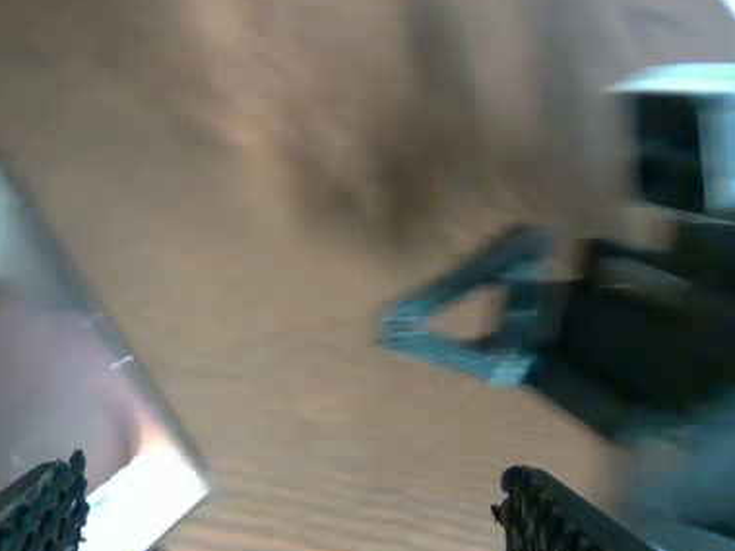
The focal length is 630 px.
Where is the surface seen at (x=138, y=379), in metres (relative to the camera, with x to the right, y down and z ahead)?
(-0.097, 0.044, 0.259)

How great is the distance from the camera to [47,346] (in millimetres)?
227

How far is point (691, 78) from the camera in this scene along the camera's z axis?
7.51 inches

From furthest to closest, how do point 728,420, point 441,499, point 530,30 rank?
point 530,30 → point 441,499 → point 728,420

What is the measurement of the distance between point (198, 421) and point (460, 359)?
0.401 feet

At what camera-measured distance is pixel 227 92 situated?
11.23 inches

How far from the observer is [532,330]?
24.9 centimetres

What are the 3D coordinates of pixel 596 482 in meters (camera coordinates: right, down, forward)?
(0.171, 0.156, 0.492)

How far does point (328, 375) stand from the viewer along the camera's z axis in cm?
32.5

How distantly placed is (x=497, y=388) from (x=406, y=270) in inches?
4.37

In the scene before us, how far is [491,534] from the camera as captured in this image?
0.41m

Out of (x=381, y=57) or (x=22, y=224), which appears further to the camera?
(x=381, y=57)

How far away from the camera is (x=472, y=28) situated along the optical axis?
395mm

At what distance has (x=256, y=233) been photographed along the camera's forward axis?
296mm

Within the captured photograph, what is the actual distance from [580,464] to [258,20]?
0.38m

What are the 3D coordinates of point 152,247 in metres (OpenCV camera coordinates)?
(-0.092, -0.012, 0.262)

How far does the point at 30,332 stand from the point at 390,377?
0.19 meters

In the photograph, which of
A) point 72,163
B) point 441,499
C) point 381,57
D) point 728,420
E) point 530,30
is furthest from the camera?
point 530,30

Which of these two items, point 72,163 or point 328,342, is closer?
point 72,163

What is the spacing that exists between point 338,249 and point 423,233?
63 millimetres

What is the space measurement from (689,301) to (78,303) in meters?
0.22

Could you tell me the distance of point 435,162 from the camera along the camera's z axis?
0.38m

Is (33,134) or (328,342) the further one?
(328,342)
